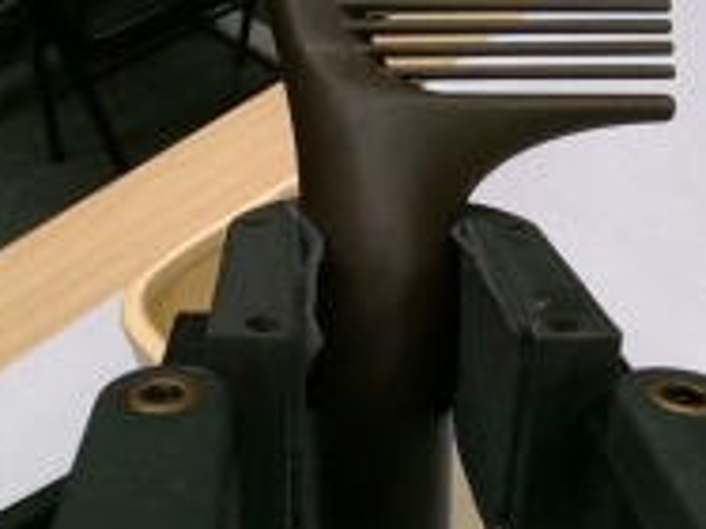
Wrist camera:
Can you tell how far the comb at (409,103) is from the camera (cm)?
9.6

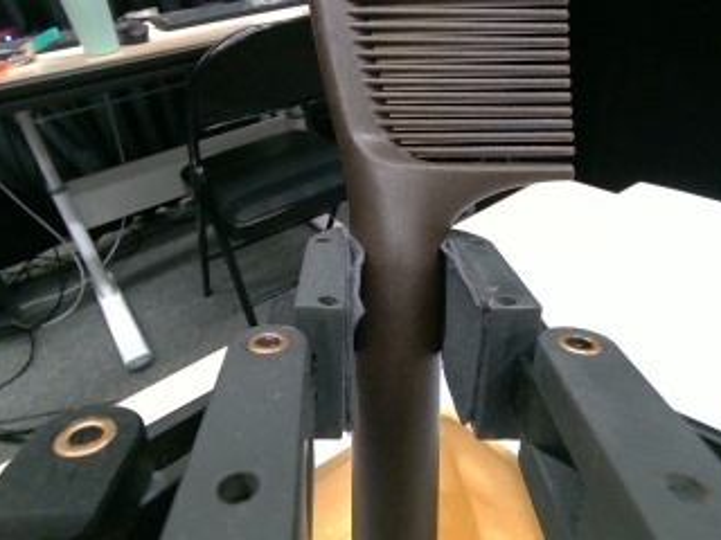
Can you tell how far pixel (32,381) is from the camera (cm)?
127.3

